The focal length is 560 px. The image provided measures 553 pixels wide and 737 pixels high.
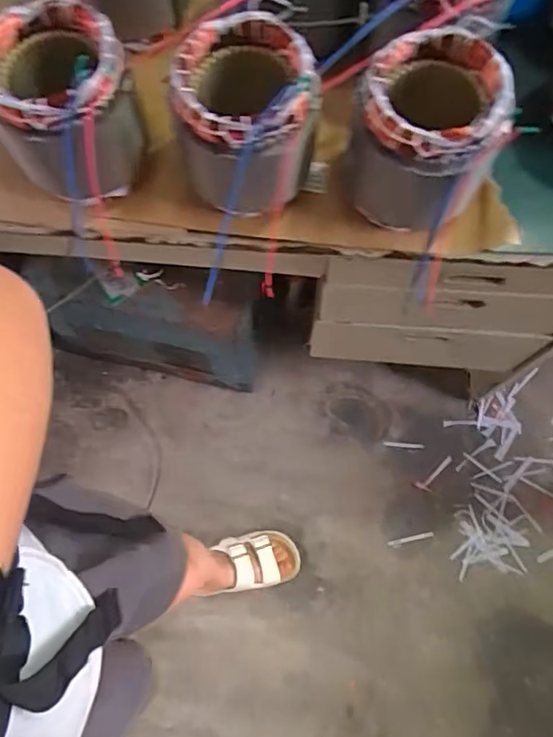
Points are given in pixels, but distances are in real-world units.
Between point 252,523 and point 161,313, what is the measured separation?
58.6cm

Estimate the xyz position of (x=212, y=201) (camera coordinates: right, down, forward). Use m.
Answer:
(-0.076, -0.197, 0.665)

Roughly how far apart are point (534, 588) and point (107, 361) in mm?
1181

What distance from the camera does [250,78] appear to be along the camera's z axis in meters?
0.594

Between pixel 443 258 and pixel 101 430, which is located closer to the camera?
pixel 443 258

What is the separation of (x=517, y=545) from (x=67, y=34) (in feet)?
4.358

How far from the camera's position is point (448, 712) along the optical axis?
1229 mm

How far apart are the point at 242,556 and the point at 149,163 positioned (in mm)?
858

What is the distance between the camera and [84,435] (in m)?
1.392

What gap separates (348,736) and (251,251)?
105.4cm

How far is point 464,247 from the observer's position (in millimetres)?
685

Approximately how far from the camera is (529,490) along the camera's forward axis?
53.80 inches

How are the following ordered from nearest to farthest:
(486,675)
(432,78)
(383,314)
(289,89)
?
1. (289,89)
2. (432,78)
3. (383,314)
4. (486,675)

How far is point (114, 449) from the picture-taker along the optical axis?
54.85 inches

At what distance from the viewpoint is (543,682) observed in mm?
1244

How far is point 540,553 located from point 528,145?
0.981 m

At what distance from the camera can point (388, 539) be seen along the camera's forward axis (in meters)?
1.320

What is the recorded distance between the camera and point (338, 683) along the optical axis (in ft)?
3.919

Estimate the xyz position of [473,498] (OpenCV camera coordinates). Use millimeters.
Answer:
(481, 318, 1360)

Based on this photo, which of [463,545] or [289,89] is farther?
[463,545]

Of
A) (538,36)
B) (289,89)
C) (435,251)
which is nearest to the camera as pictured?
(289,89)

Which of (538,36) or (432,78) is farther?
(538,36)

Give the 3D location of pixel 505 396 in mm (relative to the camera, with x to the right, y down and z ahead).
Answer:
(584, 73, 1427)
